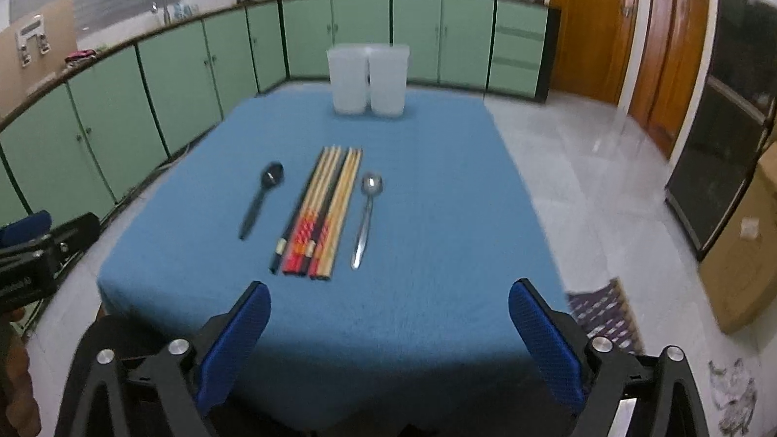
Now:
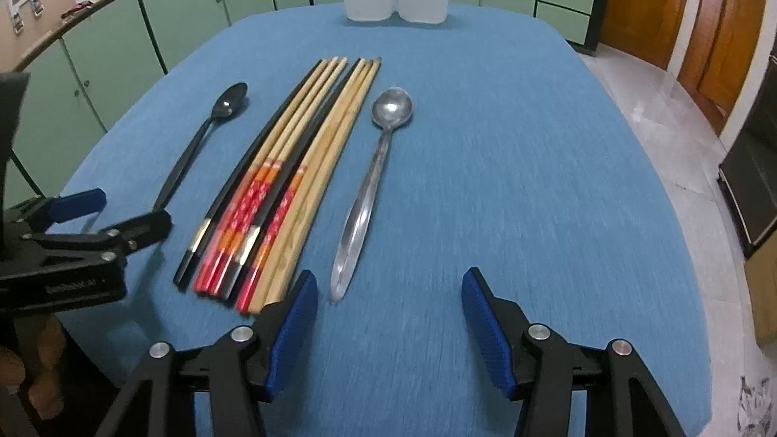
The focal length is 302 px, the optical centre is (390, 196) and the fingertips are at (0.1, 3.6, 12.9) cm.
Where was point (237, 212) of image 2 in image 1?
[299, 235]
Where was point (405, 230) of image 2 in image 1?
[386, 248]
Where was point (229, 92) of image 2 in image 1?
[270, 169]
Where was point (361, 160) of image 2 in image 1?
[358, 210]
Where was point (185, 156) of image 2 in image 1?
[253, 207]
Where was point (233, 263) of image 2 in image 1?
[304, 256]
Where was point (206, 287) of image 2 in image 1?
[292, 268]
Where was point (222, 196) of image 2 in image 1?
[287, 228]
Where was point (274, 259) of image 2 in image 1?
[325, 254]
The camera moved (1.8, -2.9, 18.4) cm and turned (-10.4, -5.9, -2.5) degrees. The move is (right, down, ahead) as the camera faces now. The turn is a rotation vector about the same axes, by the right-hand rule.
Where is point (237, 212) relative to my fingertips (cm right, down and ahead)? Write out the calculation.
In image 1: (299, 235)
Lens distortion: too large to triangulate
Depth ≈ 15.3 cm
Right of the camera ≈ -8.5 cm
Down from the camera ≈ 0.9 cm
From the fingertips = (right, down, depth) - fingertips = (-8.5, 0.9, 15.3) - (0.1, 3.6, 12.9) = (-8.6, -2.7, 2.4) cm
If I closed now, would that point be between the fingertips? no
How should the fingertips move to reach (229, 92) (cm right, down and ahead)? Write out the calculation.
In image 1: (270, 169)
Lens distortion: too large to triangulate
Depth ≈ 22.9 cm
Right of the camera ≈ -14.3 cm
Down from the camera ≈ -9.3 cm
From the fingertips = (right, down, depth) - fingertips = (-14.3, -9.3, 22.9) - (0.1, 3.6, 12.9) = (-14.4, -12.9, 10.0) cm
If I closed now, would that point be between the fingertips? no
